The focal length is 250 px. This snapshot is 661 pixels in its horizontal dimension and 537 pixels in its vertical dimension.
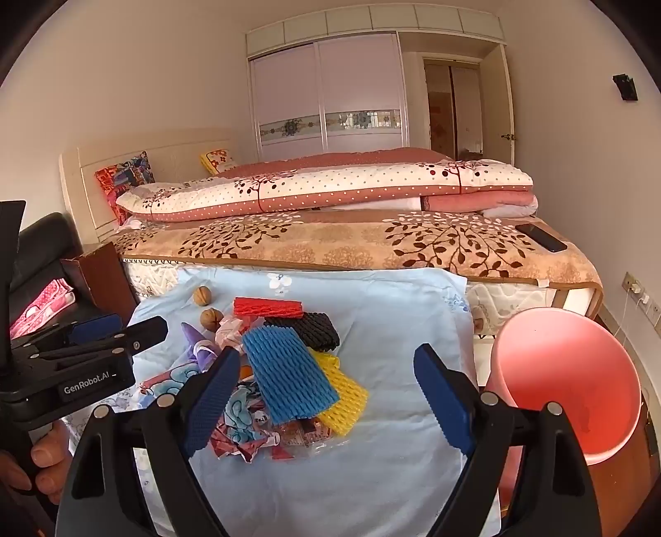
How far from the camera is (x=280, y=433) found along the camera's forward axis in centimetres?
17.8

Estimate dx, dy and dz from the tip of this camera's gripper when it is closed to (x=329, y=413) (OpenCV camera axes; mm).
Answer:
(0, 75, 64)

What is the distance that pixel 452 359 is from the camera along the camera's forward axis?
24.3 centimetres

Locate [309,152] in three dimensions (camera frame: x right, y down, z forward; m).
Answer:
(-0.205, -1.423, 2.561)

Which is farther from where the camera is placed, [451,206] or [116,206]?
[116,206]

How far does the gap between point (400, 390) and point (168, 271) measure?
0.786 m

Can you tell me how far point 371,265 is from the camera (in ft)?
1.657

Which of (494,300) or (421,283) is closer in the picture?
(421,283)

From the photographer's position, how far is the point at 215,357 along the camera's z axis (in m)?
0.251

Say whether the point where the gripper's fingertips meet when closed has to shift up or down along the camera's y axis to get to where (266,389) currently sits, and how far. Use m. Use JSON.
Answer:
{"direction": "down", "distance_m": 0.047}

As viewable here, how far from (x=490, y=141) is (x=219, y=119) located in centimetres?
301.2

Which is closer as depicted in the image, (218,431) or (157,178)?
(218,431)

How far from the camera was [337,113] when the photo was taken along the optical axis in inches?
89.22

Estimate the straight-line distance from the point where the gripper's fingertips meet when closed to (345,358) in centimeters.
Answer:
16.2

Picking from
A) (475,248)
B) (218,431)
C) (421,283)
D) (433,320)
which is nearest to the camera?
(218,431)

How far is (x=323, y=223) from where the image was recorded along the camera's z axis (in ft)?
2.157

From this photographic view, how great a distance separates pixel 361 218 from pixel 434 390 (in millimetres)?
601

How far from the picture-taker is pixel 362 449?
179 millimetres

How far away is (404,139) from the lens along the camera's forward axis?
7.266 ft

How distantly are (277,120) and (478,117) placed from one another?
8.670 feet

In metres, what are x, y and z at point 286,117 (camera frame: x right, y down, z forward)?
(-0.475, -1.844, 2.422)

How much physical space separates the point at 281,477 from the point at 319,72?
306.1 centimetres

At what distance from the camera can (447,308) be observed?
1.055ft

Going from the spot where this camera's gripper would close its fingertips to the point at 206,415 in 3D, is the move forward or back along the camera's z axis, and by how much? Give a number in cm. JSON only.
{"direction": "back", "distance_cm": 5.6}

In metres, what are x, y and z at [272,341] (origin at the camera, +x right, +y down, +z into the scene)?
(-0.049, 0.053, 0.215)

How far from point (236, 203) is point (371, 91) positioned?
2212 millimetres

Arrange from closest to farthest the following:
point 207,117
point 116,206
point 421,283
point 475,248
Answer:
point 421,283
point 475,248
point 116,206
point 207,117
